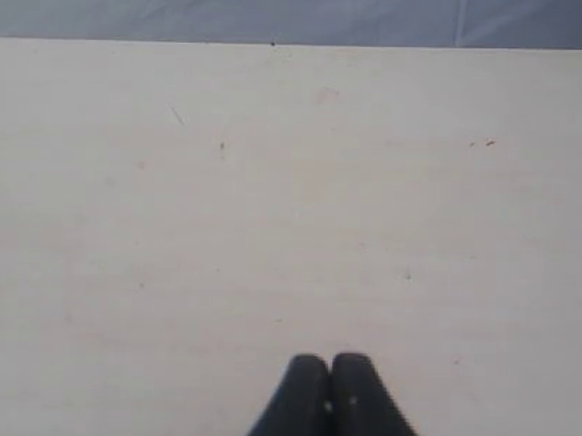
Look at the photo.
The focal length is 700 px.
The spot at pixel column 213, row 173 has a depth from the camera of 19.7 inches.
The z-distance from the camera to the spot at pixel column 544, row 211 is 18.1 inches.
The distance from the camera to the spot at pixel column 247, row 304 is 15.4 inches.
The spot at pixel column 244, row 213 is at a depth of 18.2 inches.
